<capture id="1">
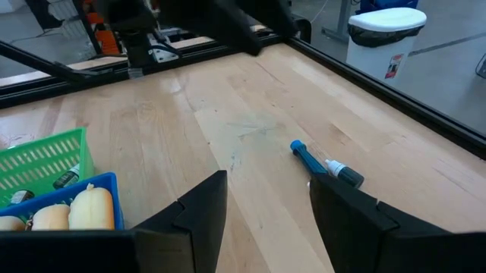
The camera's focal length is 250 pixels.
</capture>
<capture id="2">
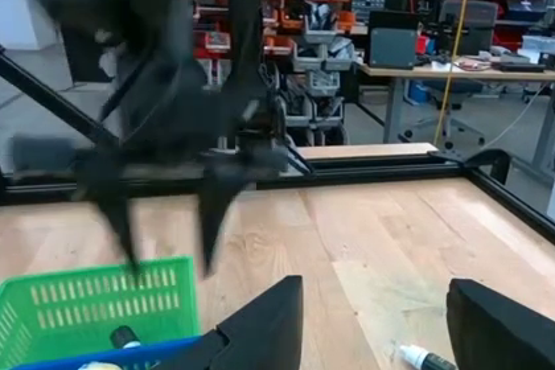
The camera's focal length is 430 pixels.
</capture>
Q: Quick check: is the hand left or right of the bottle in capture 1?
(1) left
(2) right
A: 2
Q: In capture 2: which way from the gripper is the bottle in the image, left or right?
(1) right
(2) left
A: 1
